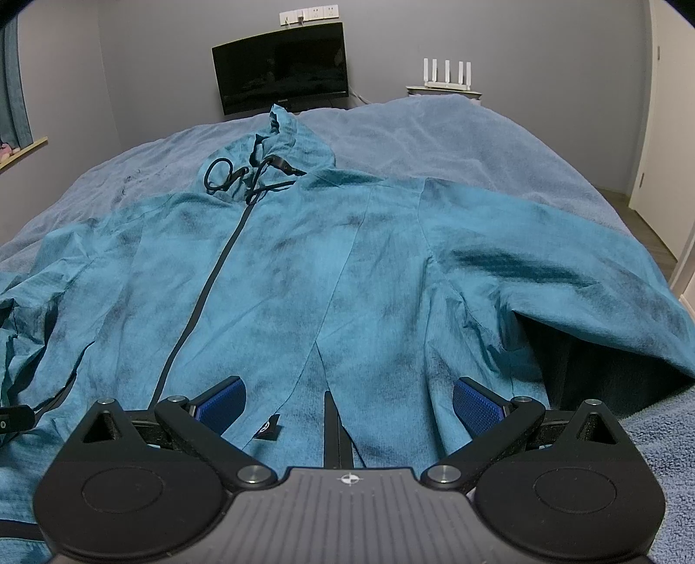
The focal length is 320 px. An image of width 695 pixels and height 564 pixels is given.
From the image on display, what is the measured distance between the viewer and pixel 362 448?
0.179 metres

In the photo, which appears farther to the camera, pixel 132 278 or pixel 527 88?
pixel 527 88

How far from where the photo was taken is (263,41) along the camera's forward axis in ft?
4.541

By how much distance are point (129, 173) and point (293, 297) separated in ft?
3.099

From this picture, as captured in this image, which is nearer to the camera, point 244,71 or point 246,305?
point 246,305

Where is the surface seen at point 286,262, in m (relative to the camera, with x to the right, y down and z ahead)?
(-0.063, -0.043, 0.328)

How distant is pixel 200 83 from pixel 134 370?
2.338 metres

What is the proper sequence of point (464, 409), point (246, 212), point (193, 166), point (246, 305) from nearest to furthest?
point (464, 409)
point (246, 305)
point (246, 212)
point (193, 166)

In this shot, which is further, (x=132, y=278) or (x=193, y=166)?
(x=193, y=166)

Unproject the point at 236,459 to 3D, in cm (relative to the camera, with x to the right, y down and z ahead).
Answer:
(-2.4, 3.4, 6.3)

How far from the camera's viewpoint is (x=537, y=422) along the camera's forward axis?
0.076 metres

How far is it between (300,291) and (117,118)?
2850mm

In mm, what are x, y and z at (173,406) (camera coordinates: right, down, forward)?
(-51, 30, 83)

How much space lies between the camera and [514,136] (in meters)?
0.564

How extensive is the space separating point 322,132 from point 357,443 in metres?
0.846

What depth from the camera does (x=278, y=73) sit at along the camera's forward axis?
1543mm

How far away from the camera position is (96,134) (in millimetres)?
1717

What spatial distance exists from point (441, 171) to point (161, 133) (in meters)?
2.392

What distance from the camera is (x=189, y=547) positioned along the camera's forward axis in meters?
0.037

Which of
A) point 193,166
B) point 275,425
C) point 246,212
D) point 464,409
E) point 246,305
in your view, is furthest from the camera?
point 193,166

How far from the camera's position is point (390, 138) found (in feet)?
2.243

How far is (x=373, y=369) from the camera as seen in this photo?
0.208 meters

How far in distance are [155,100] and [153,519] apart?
8.994ft
